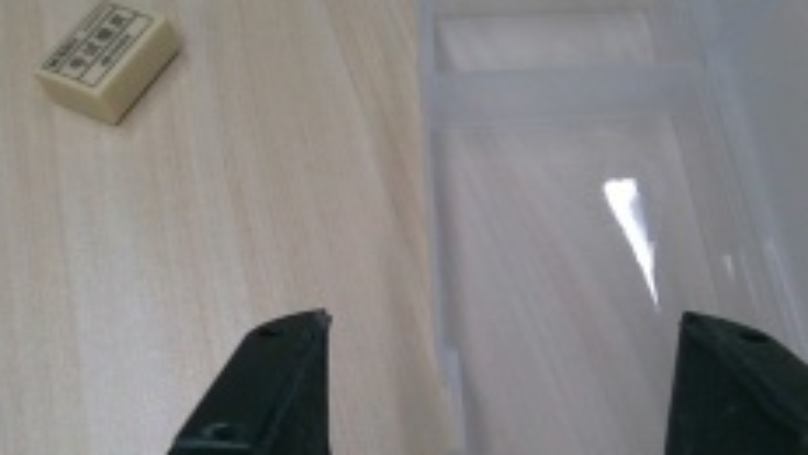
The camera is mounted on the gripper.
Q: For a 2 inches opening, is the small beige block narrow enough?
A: Yes
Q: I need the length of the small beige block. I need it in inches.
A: 1.4 inches
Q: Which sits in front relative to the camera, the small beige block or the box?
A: The box
